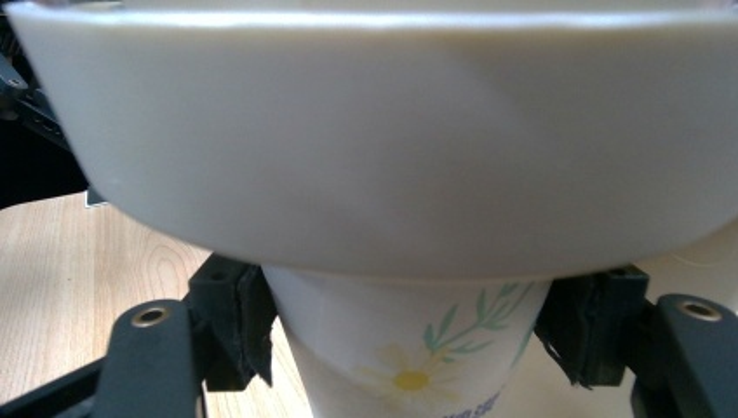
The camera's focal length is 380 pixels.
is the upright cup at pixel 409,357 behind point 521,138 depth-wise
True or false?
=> true
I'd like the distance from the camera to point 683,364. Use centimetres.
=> 5.3 cm
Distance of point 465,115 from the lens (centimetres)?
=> 3.6 cm
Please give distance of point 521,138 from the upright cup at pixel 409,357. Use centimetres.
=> 4.4 cm
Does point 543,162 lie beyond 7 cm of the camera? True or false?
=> false
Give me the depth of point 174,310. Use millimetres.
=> 65 mm
